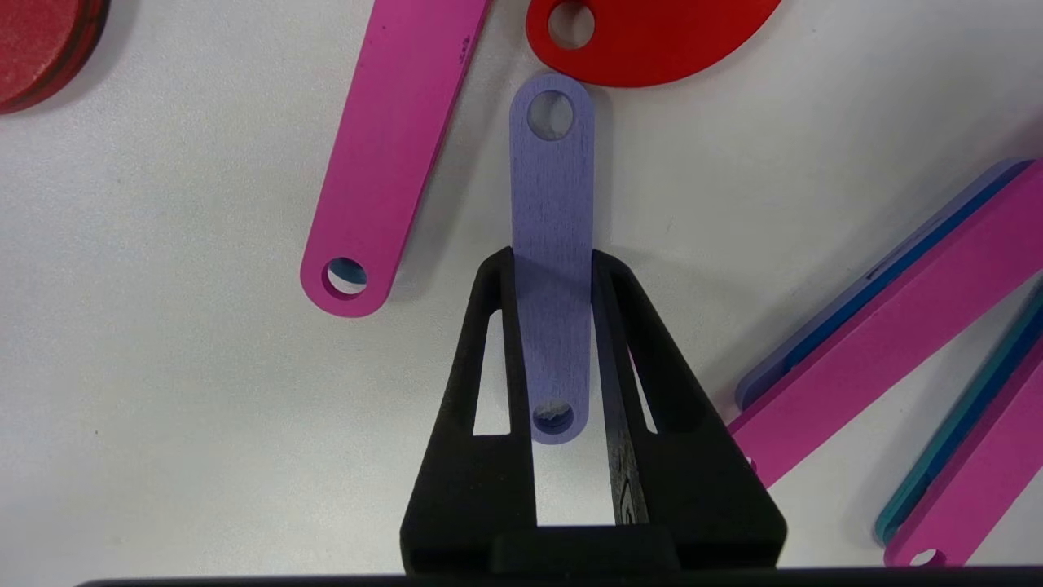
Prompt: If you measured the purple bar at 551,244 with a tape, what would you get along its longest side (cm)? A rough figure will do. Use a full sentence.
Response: Taking its longest dimension, the purple bar at 551,244 measures about 9 cm.

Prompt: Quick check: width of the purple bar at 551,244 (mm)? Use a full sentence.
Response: The purple bar at 551,244 has a width of 17 mm.

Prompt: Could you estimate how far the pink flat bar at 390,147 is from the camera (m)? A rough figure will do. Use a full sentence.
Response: The distance between the lens and the pink flat bar at 390,147 is 0.11 m.

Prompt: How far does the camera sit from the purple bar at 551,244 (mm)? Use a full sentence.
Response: Measured from the camera, the purple bar at 551,244 is 113 mm away.

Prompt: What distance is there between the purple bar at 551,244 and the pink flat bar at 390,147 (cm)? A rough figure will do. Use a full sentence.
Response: The purple bar at 551,244 and the pink flat bar at 390,147 sit about 4 cm from each other.

